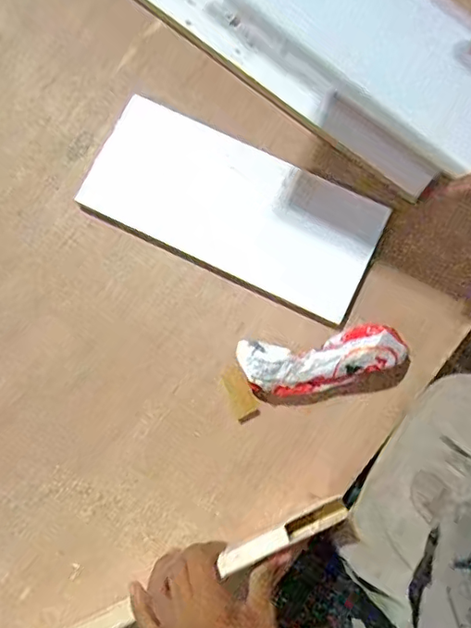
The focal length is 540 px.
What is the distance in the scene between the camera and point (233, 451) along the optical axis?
0.639m

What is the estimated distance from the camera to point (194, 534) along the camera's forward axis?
62.0 centimetres

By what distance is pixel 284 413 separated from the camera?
645 mm

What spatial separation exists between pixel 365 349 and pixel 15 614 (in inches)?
18.95

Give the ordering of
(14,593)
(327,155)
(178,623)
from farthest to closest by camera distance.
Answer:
(327,155) → (14,593) → (178,623)

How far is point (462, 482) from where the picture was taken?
1.453 ft

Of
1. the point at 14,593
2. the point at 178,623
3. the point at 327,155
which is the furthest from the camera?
the point at 327,155

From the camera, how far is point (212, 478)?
637 millimetres

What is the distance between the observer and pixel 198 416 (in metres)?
0.649

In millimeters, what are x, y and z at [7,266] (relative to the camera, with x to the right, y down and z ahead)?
(-287, -60, 685)

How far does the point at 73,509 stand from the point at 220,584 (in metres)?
0.252

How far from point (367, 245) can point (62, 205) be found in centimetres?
38.5

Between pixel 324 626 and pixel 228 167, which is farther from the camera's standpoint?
pixel 228 167

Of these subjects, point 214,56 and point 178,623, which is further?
point 214,56

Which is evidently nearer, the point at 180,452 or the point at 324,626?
the point at 324,626

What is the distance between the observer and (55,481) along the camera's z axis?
648 millimetres

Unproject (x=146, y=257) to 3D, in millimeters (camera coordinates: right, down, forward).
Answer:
(-112, -72, 680)

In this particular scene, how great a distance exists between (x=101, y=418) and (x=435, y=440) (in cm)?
38.7

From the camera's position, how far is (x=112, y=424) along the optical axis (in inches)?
26.25

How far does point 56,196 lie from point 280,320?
0.323 meters

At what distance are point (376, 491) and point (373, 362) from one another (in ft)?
0.445

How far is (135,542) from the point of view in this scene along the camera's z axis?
620mm

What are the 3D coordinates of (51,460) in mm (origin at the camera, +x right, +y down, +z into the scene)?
(-220, 175, 653)
